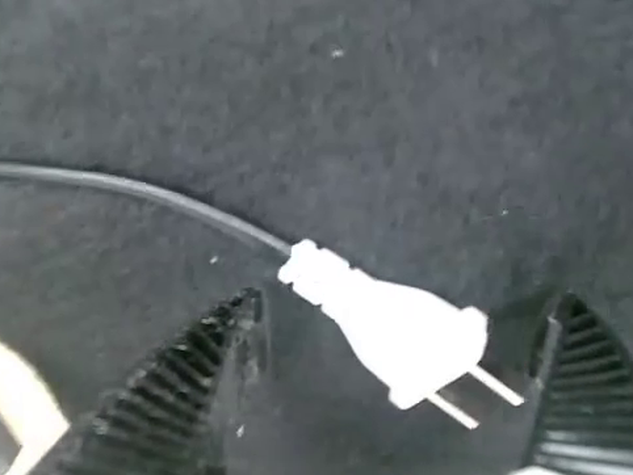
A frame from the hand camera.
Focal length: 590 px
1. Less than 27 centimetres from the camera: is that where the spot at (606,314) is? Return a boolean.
true
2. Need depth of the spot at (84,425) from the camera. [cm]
8.9 centimetres
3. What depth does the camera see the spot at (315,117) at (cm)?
10.8 centimetres
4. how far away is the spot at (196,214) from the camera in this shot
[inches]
4.5 inches
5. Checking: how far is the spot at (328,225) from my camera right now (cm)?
11.8 centimetres
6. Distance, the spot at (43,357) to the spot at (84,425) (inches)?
1.9 inches
